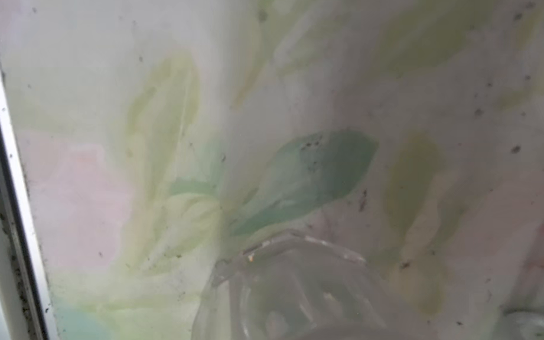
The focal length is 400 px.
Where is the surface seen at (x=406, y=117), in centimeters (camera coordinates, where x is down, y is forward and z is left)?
(-1.2, 12.4, -3.7)

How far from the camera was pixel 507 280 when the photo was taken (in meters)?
0.15

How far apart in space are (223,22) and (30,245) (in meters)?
0.09

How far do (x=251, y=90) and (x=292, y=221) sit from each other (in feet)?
0.13

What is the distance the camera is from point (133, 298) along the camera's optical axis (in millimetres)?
127

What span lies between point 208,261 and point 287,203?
0.03 m

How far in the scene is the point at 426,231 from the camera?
13.8 centimetres

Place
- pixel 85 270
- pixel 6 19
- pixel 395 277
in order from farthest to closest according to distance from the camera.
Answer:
pixel 395 277
pixel 85 270
pixel 6 19

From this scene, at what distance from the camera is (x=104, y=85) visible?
0.349 ft

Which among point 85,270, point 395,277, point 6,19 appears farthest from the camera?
point 395,277

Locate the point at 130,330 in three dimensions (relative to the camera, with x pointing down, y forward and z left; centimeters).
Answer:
(5.4, 13.1, 5.1)

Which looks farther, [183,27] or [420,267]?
[420,267]

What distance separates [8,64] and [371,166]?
0.10 metres

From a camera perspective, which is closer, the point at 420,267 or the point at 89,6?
the point at 89,6

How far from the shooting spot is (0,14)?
0.10 meters

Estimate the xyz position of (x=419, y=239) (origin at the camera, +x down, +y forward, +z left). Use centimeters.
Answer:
(2.3, 13.8, -4.8)

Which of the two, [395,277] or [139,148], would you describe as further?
[395,277]

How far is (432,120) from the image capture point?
126 millimetres

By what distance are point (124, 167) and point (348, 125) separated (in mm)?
66

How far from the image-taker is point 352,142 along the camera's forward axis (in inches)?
4.87

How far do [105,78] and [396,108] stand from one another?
0.08 m

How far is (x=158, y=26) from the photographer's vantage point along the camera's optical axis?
0.10 meters

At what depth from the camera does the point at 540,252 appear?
148mm
